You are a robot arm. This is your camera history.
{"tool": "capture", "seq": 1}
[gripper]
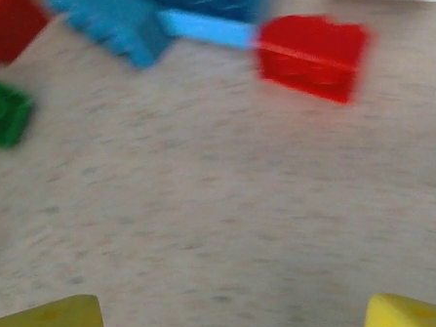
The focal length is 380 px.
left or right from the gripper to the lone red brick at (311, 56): right
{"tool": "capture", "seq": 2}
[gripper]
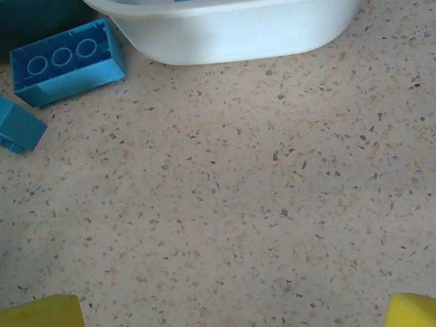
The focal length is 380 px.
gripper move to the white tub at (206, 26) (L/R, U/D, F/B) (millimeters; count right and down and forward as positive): -12, -53, 129
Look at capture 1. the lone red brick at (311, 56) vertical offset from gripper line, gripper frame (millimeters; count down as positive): -46
